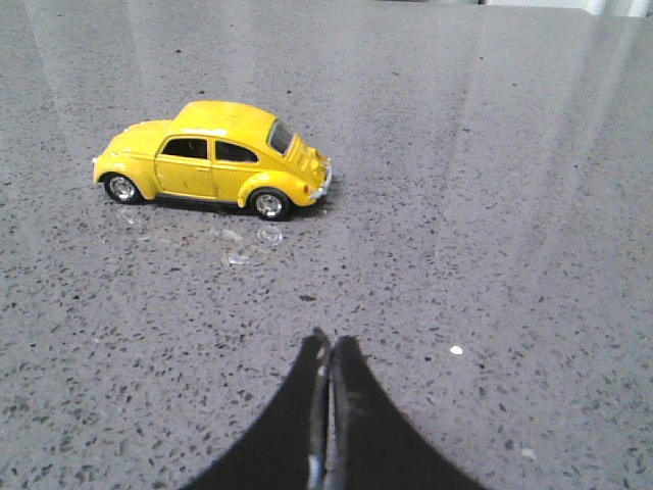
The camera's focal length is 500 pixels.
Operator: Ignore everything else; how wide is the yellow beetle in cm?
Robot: 4.7
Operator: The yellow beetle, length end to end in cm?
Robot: 10.5
